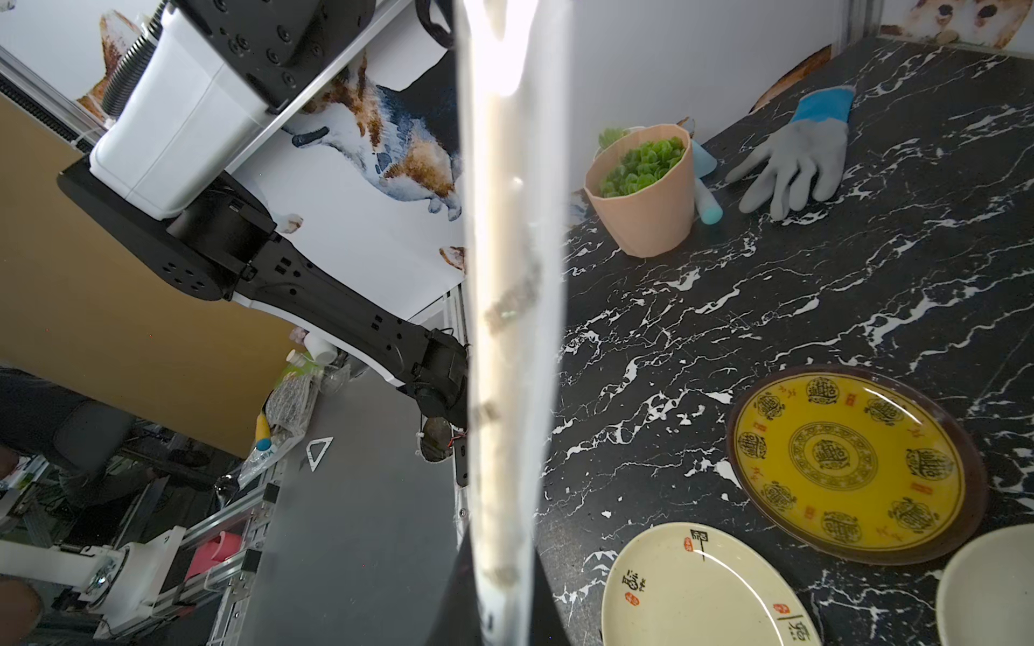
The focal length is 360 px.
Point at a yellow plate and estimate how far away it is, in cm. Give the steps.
Pixel: (856, 463)
Edges: (826, 551), (887, 378)
Size in the image = √((887 − 826)² + (551 − 378)²) = 183 px
True size ≈ 14.5 cm
Depth = focal length × true size / size in the image = 360 × 14.5 / 183 = 28.5 cm
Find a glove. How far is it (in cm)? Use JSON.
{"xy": [805, 149], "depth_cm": 46.7}
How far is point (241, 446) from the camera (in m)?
1.07
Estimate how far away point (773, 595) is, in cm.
27.1
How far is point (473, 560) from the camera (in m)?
0.08
